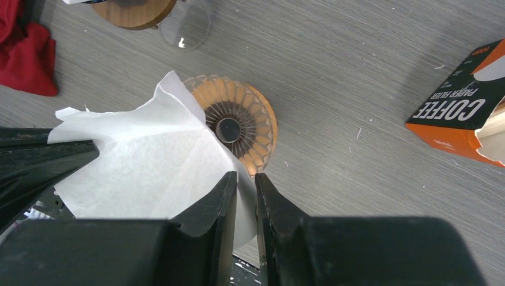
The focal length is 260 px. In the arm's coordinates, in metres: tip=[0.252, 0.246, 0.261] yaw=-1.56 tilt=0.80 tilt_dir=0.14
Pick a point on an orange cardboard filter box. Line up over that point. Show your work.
Orange cardboard filter box: at (457, 121)
Going straight down, the gripper lands at: (259, 156)
Gap right in the image ≈ 0.200 m
Gap up in the image ≈ 0.033 m
Image right, in the arm's axes = (cos(yaw), sin(yaw)) = (cos(-1.56), sin(-1.56)) = (0.011, -1.000)
Image up, in the arm's axes = (-sin(yaw), cos(yaw)) = (1.000, 0.011)
Move = gap right × image right + gap up × image up = 0.200 × (0.011, -1.000) + 0.033 × (1.000, 0.011) = (0.035, -0.200) m
Target = tip + move = (0.252, 0.246) + (0.035, -0.200) = (0.287, 0.046) m
Length of the move = √(0.035² + (-0.200)²) = 0.203 m
Lined up already (within 0.02 m)? 0.203 ≥ 0.02, so no
